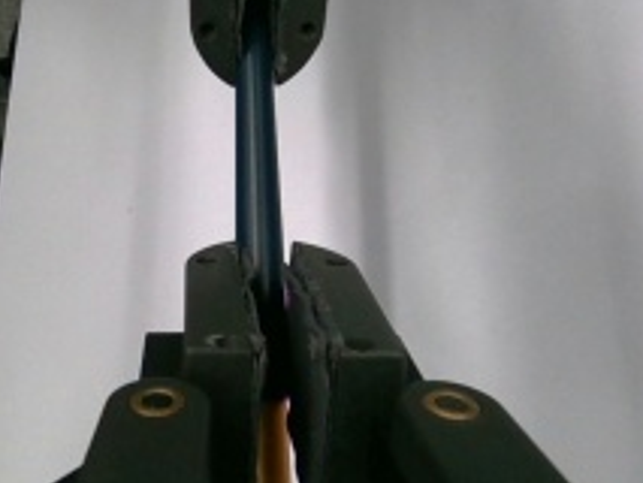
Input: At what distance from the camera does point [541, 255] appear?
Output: Roughly 20.7cm
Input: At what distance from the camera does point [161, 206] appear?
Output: Roughly 20.4cm
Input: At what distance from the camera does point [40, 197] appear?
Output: Roughly 20.2cm
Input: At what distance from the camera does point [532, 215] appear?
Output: Roughly 21.1cm
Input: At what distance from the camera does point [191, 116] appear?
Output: Roughly 21.6cm
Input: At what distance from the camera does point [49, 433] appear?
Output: Roughly 17.7cm
